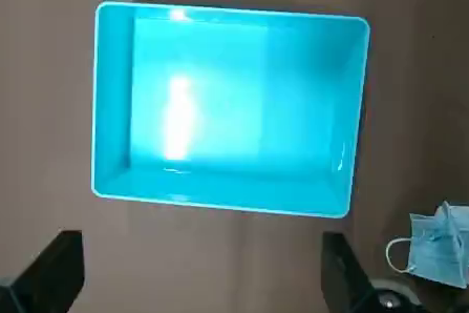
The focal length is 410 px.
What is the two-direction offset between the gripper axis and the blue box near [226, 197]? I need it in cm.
Move the gripper 0.2 cm to the right and 11.3 cm down.
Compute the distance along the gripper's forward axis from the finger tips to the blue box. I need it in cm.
Roughly 35.8 cm.
